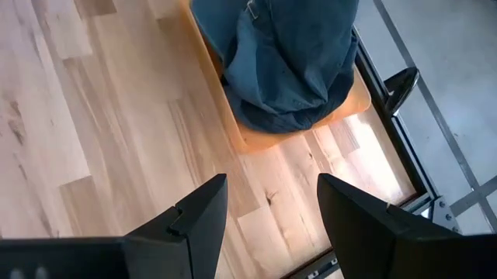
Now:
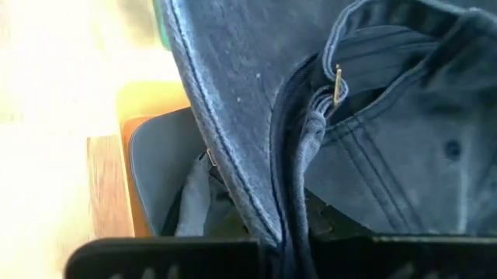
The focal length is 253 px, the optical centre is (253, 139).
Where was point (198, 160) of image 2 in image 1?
[242, 12]
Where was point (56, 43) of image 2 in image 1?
out of view
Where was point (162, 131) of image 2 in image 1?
out of view
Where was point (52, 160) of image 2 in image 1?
[141, 36]
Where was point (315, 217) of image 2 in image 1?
on the gripper
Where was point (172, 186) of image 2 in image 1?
[227, 32]
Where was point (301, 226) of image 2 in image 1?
on the gripper
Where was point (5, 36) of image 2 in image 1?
out of view
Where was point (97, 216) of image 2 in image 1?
[180, 71]
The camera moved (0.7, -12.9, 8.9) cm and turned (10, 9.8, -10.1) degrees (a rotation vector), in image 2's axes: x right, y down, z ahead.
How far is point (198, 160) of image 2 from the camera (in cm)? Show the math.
In image 1: (242, 12)
Lens distortion: small
Corrected for the turn = (242, 12) rotated by (-10, -9.8, 10.1) degrees = (218, 58)
Disparity in y = 58 - 160 = -102 px
Pixels from centre = 58 - 139 = -81 px
Depth = (focal length × move down - pixels from centre × move ahead) / disparity = (253 × (-12.9) - (-81) × 8.9) / (-102) = (-3263.7 - (-720.9)) / (-102) = -2542.8 / (-102) = 24.9 cm
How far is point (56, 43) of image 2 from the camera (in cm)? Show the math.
In image 1: out of view, so can't triangulate
Depth by eye ≈ 27.2 cm
